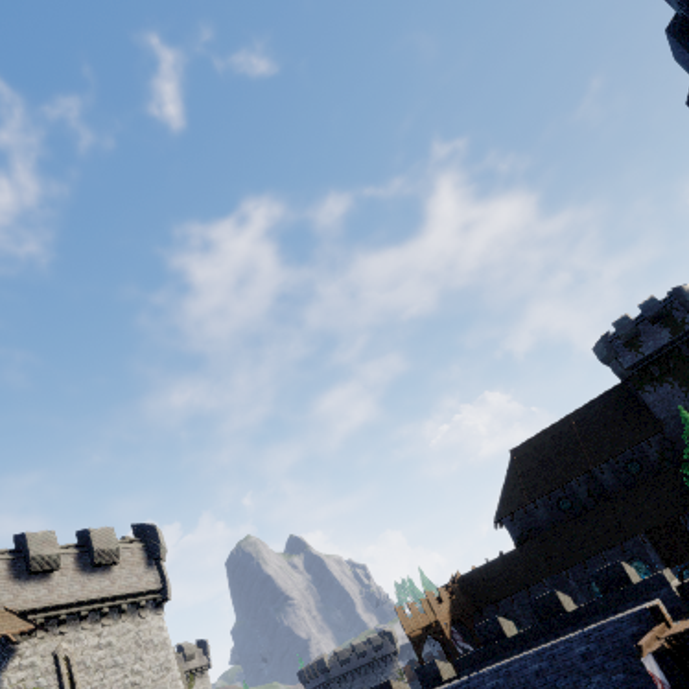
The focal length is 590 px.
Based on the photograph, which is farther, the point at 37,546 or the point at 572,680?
the point at 37,546

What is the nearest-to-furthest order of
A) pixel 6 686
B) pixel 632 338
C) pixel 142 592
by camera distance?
1. pixel 6 686
2. pixel 142 592
3. pixel 632 338

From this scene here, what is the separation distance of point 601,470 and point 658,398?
22.3 ft

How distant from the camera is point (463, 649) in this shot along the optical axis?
46383mm

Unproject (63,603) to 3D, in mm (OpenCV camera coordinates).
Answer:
(-12490, 11543, 24438)

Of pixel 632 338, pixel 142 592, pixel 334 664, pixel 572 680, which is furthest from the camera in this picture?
pixel 334 664

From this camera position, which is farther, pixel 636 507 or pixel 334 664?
pixel 334 664

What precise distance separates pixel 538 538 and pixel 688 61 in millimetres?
38233

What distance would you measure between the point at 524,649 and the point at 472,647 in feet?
84.8

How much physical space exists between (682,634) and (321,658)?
6312 cm

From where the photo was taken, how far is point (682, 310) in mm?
45068

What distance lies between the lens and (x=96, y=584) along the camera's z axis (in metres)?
26.1

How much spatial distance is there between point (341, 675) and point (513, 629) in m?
53.4

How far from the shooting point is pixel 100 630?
2518 cm

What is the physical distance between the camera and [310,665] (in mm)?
72104

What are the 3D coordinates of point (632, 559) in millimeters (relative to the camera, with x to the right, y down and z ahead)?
(20656, 15523, 40935)

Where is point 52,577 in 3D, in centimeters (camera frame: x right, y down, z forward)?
(-1315, 1054, 2491)

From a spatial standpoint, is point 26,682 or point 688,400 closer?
point 26,682

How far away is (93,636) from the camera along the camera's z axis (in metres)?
24.8

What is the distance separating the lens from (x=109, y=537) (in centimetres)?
2771

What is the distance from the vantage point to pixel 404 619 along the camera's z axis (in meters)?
43.5

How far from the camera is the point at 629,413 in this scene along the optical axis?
47.2 meters

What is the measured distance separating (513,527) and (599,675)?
31.7 meters
